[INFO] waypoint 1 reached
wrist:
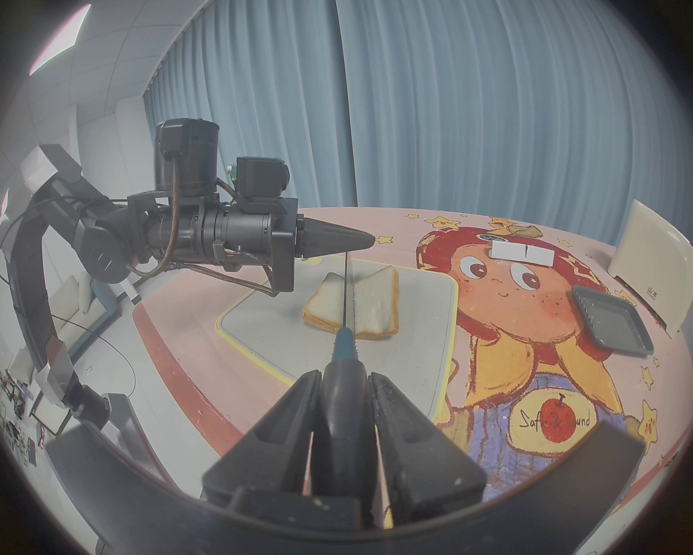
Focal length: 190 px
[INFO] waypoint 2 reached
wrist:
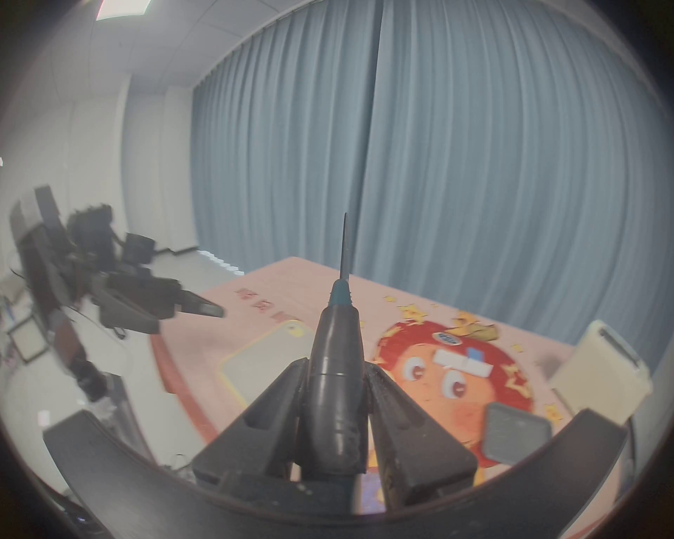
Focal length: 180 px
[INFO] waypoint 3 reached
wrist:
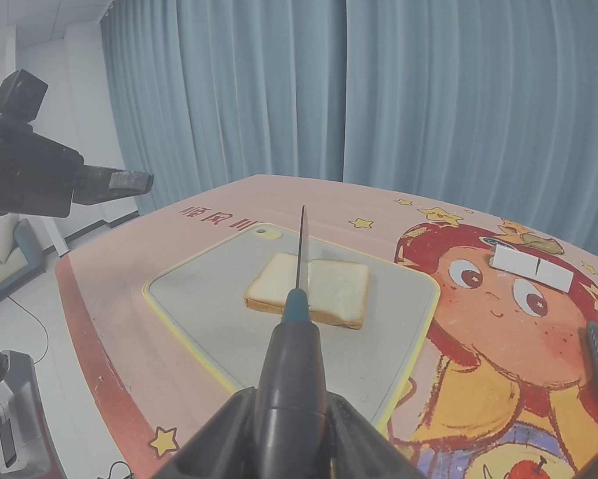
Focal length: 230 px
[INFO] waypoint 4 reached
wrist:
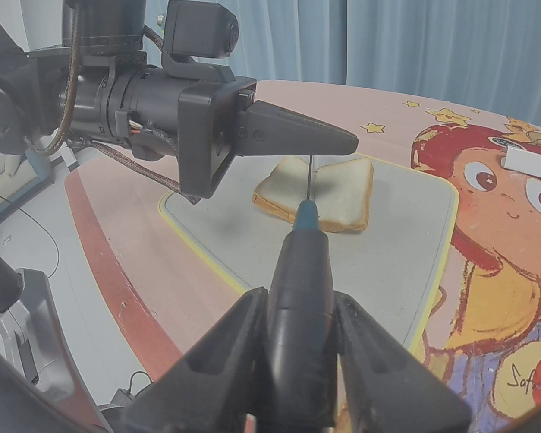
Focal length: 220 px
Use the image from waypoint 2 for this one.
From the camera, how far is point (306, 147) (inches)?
43.2 in
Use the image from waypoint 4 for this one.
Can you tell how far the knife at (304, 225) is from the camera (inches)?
3.8 in
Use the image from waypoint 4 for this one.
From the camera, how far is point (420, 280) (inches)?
5.1 in
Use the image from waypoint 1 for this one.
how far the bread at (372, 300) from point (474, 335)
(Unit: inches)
4.2 in
